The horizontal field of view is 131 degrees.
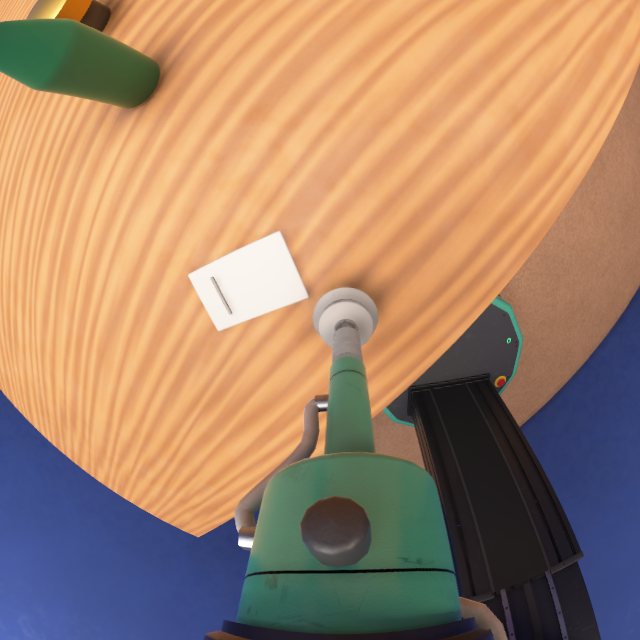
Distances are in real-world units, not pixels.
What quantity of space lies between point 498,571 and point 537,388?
3.876ft

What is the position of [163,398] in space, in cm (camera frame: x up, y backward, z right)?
(-8.8, -27.2, -17.5)

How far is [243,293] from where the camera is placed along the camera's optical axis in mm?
210

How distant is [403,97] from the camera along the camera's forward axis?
14.4 cm

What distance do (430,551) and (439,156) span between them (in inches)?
8.27

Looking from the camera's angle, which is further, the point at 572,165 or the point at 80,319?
the point at 80,319

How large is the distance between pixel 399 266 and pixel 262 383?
0.517 feet

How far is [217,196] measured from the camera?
0.182 metres

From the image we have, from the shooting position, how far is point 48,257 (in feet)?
0.673

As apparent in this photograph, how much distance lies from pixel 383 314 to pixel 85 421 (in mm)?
474

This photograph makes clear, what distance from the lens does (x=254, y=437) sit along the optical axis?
0.286 m

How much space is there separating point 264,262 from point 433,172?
0.138 meters

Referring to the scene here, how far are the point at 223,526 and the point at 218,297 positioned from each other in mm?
1635

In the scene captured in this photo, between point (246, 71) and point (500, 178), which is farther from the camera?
point (500, 178)

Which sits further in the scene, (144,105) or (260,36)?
(144,105)

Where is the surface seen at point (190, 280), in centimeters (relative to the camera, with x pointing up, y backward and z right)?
(3.2, -21.1, -10.6)

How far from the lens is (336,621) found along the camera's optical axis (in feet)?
0.086

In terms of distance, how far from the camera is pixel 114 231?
0.636ft

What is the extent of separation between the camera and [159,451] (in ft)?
1.057

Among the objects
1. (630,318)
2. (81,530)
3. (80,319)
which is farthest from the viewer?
(630,318)

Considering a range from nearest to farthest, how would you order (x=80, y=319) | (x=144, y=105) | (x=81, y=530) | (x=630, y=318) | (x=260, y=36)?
(x=260, y=36) < (x=144, y=105) < (x=80, y=319) < (x=81, y=530) < (x=630, y=318)

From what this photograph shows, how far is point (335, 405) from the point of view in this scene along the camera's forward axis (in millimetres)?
104

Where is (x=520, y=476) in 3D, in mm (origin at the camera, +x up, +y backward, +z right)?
(-366, -466, 469)
